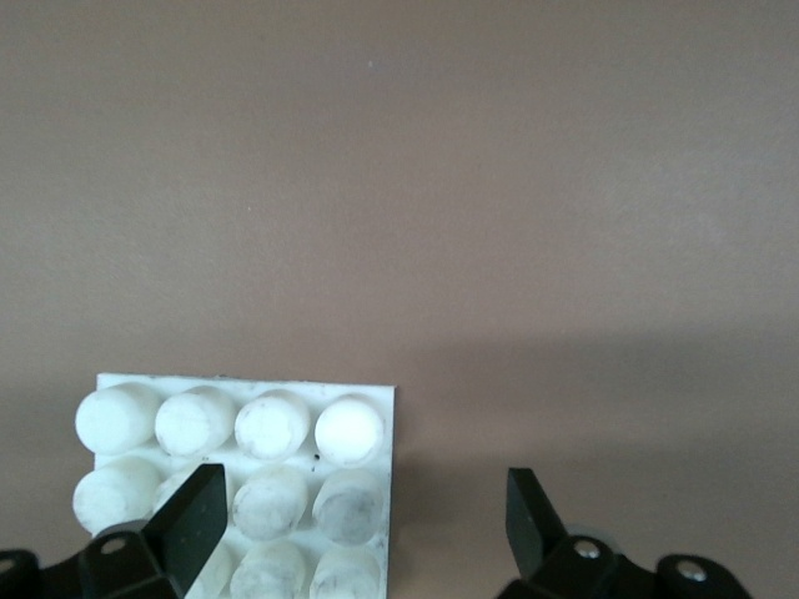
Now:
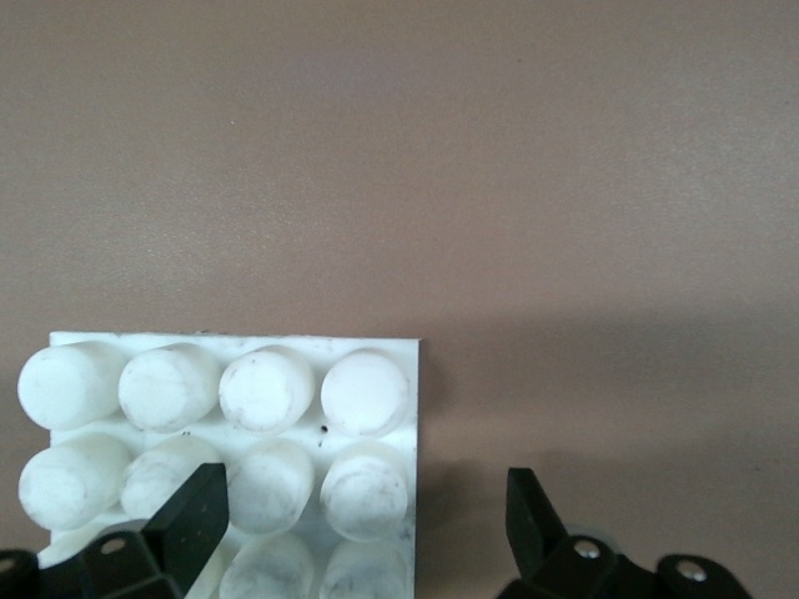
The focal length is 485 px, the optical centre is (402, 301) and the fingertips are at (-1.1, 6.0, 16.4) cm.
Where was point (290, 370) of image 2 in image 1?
[291, 411]
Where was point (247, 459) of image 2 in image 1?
[255, 481]
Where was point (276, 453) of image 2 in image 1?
[279, 477]
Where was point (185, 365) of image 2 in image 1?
[208, 406]
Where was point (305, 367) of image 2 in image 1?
[303, 408]
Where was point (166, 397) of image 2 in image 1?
[193, 432]
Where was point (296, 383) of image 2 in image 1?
[296, 422]
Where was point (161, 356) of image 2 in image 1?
[190, 398]
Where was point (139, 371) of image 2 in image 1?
[172, 410]
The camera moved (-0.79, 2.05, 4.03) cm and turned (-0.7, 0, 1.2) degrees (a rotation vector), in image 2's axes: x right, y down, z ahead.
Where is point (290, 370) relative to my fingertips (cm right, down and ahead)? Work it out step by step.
Match in image 1: (291, 411)
Lens distortion: small
Without the rotation = (291, 411) rotated by (0.7, 0, -1.2) degrees = (294, 407)
Parallax in y = 407 - 370 = 37 px
Pixels from centre = 407 - 301 = 106 px
Depth = (focal length * move down - pixels from centre * move ahead) / parallax = (485 * 2.05 - 106 * 4.03) / 37 = (994.25 - 427.18) / 37 = 567.07 / 37 = 15.3 cm
Right of the camera = (x - centre x) * depth / focal length = (290 - 402) * 15.3 / 485 = -3.5 cm
Down from the camera = (y - centre y) * depth / focal length = (370 - 301) * 15.3 / 485 = 2.2 cm
Offset = (right, down, depth) - fingertips = (-3.5, 2.2, 15.3) - (-1.1, 6.0, 16.4) = (-2.4, -3.8, -1.1) cm
Would the fingertips close on that exact spot? no
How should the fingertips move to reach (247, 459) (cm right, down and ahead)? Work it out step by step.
Match in image 1: (255, 481)
Lens distortion: small
Without the rotation = (255, 481) rotated by (0.7, 0, -1.2) degrees = (259, 477)
Parallax in y = 477 - 459 = 18 px
Pixels from centre = 477 - 301 = 176 px
Depth = (focal length * move down - pixels from centre * move ahead) / parallax = (485 * 2.05 - 176 * 4.03) / 18 = (994.25 - 709.28) / 18 = 284.97 / 18 = 15.8 cm
Right of the camera = (x - centre x) * depth / focal length = (247 - 402) * 15.8 / 485 = -5.0 cm
Down from the camera = (y - centre y) * depth / focal length = (459 - 301) * 15.8 / 485 = 5.1 cm
Offset = (right, down, depth) - fingertips = (-5.0, 5.1, 15.8) - (-1.1, 6.0, 16.4) = (-3.9, -0.9, -0.6) cm
Would the fingertips close on that exact spot? maybe
